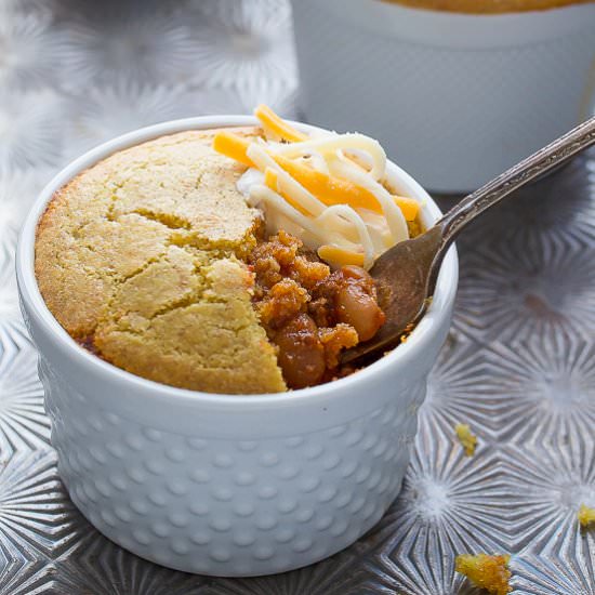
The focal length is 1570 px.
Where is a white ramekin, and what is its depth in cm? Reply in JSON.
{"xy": [227, 440], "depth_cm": 34.2}
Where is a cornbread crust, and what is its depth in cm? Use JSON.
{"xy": [160, 266], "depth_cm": 36.1}
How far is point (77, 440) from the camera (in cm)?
36.6
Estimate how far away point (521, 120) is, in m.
0.490
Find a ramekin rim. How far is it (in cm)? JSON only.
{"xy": [188, 394], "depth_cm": 33.8}
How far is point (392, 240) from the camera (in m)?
0.378
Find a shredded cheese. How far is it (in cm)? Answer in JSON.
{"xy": [321, 189], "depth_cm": 37.5}
